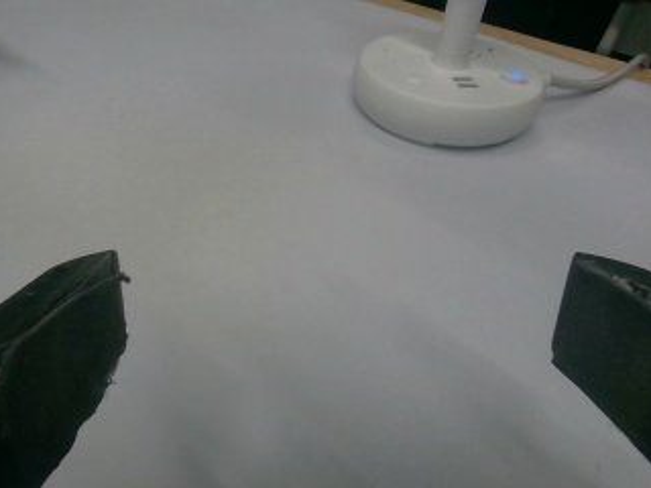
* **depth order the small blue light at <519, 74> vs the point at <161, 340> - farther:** small blue light at <519, 74>
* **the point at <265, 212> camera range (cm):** 21
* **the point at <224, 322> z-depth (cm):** 17
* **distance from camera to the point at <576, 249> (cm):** 22
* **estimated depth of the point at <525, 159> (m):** 0.27
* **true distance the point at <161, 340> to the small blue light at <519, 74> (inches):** 10
